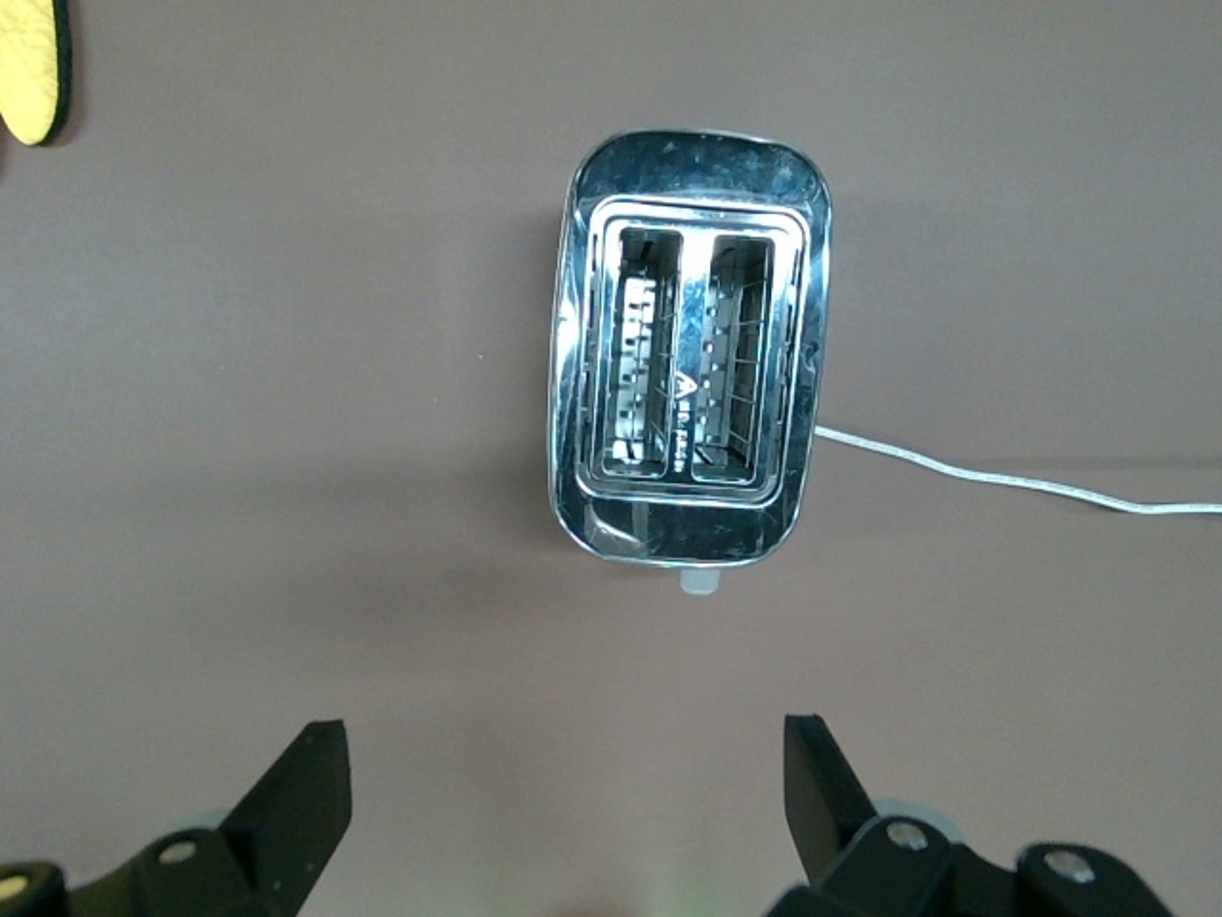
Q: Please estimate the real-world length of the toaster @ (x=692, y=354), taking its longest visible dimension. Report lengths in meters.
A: 0.245
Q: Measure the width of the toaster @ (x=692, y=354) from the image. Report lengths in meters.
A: 0.154
